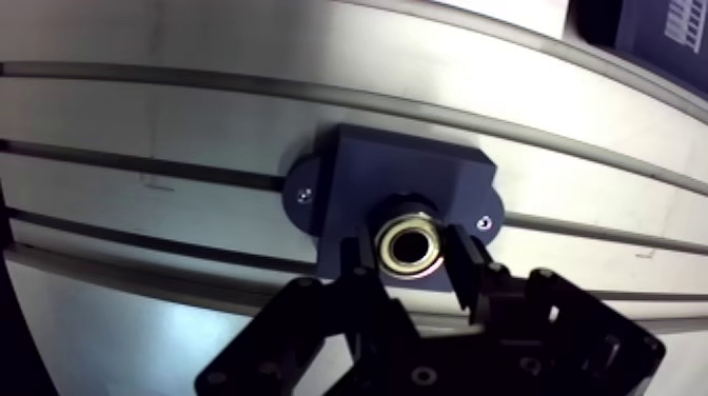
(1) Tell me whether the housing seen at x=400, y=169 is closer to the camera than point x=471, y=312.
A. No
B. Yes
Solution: A
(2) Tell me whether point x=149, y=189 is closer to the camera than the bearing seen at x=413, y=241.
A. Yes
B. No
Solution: B
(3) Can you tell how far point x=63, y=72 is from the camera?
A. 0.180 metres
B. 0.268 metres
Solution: A
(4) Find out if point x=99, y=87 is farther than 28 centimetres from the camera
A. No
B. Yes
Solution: A
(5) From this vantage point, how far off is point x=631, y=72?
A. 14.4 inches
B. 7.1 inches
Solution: B
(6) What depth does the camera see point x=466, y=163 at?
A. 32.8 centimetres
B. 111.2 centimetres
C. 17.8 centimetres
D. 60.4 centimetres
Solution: C
